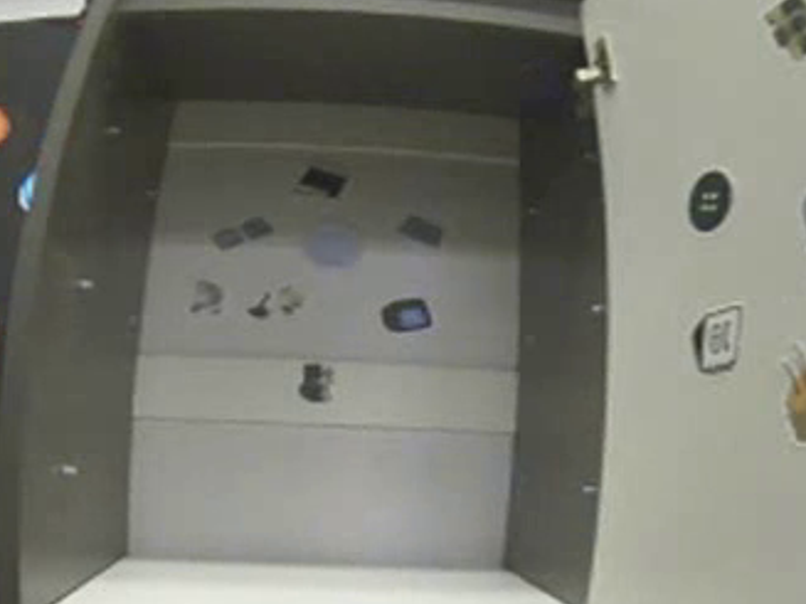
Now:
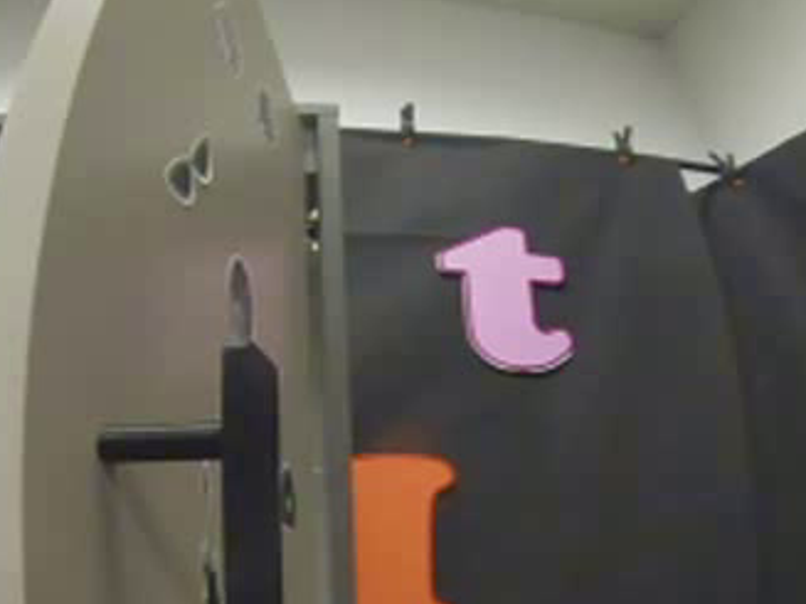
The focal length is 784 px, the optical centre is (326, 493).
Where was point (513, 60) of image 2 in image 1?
out of view
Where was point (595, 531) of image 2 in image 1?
hidden
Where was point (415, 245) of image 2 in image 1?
hidden
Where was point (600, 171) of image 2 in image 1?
hidden
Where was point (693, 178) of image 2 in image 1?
out of view
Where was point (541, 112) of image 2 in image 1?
hidden
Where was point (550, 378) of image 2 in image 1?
hidden
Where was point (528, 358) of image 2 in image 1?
hidden
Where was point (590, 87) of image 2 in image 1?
hidden
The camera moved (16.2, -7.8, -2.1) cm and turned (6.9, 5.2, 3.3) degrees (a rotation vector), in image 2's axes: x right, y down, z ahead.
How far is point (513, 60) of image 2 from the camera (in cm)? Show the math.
In image 1: out of view, so can't triangulate
Estimated depth ≈ 222.5 cm
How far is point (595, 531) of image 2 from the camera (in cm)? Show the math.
In image 1: hidden, so can't triangulate
Estimated depth ≈ 103.2 cm
